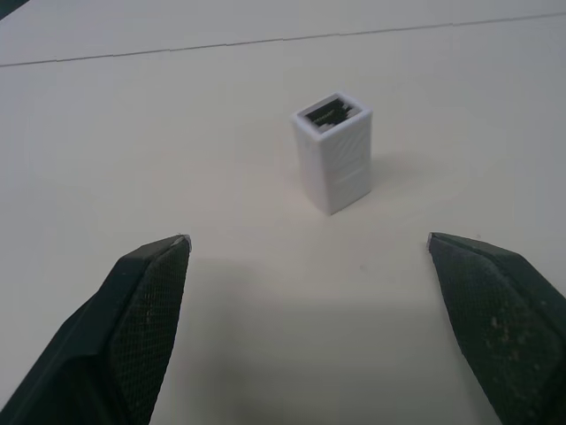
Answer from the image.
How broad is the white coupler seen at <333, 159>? ~2.4 cm
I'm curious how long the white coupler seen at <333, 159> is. ~3.8 cm
